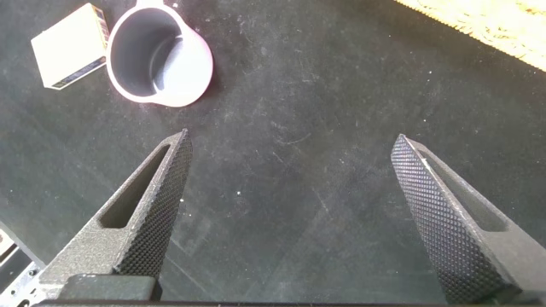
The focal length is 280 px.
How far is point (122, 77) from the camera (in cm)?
26.4
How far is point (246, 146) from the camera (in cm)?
27.9
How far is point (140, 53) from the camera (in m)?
0.287
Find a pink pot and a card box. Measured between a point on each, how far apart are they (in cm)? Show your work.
Pink pot: at (160, 59), depth ≈ 30.3 cm
Card box: at (70, 45), depth ≈ 31.6 cm
Difference in the image plane ≈ 11.2 cm
Depth difference = 31.6 − 30.3 = 1.3 cm
Total distance = √(difference in the image plane² + depth difference²) = √(11.2² + 1.3²) = 11.3 cm
